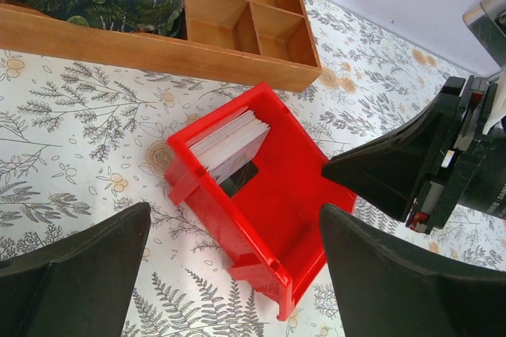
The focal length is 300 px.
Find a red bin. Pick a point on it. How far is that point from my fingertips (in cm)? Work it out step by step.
Where the fingertips would meet: pixel (235, 209), depth ≈ 14.9 cm
Red bin: pixel (261, 222), depth ≈ 31.8 cm
Ahead = object depth - fingertip depth = 31.8 - 14.9 = 16.9 cm
Right of the fingertips ≈ 2.5 cm
Down from the fingertips ≈ 3.5 cm
Total distance = √(ahead² + right² + down²) = √(16.9² + 2.5² + 3.5²) = 17.4 cm
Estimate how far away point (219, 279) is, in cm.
28.2
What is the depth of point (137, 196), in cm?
27.7
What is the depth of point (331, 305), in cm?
32.3
